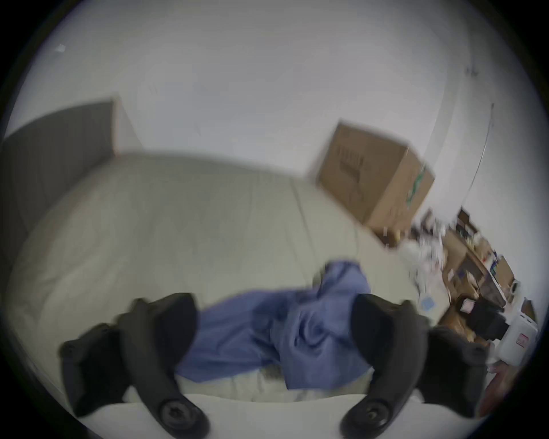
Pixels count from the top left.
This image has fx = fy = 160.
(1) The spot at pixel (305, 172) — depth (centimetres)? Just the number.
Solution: 121.6
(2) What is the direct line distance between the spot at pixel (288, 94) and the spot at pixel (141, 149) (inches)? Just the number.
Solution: 39.9
